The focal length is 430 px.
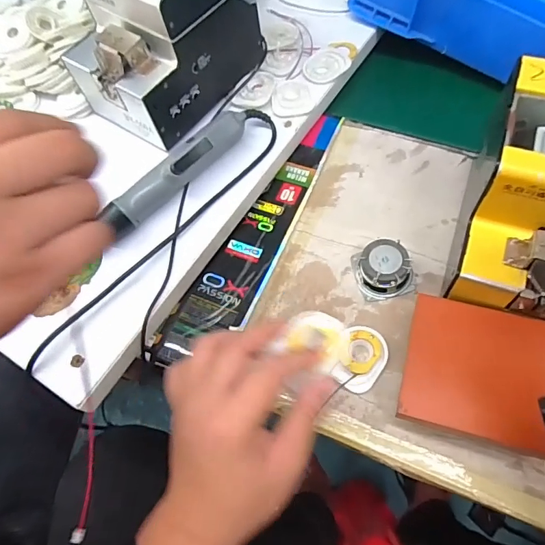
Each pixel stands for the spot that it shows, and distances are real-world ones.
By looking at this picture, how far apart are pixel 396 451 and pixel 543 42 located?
17.22 inches

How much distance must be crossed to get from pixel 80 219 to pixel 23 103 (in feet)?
1.385

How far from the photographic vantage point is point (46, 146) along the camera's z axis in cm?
21.5

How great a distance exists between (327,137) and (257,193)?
111 millimetres

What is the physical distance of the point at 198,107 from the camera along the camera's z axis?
0.484 meters

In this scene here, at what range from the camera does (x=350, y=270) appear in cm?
43.4

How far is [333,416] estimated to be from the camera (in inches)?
14.59

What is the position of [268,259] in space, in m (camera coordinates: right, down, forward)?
(-0.004, -0.013, 0.451)

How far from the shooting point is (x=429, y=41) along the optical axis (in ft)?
1.726

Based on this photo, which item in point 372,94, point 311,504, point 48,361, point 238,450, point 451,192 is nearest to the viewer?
point 238,450

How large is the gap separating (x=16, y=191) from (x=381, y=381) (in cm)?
30.5

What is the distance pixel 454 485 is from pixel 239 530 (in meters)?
0.175

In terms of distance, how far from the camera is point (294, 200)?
479mm

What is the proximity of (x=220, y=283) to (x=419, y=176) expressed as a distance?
25.1 centimetres

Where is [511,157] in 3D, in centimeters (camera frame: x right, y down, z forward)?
(17.0, -8.2, 29.4)

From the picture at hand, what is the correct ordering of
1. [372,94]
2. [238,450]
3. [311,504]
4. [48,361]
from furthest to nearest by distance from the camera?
[311,504]
[372,94]
[48,361]
[238,450]

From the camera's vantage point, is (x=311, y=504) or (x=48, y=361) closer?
(x=48, y=361)

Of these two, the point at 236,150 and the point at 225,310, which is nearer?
the point at 225,310

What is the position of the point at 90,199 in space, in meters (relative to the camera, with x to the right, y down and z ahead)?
(-0.097, -0.039, 0.235)

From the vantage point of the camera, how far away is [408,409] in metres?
0.325

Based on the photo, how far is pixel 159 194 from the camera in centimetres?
43.5

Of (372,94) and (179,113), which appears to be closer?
(179,113)

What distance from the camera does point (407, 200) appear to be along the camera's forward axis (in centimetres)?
46.6
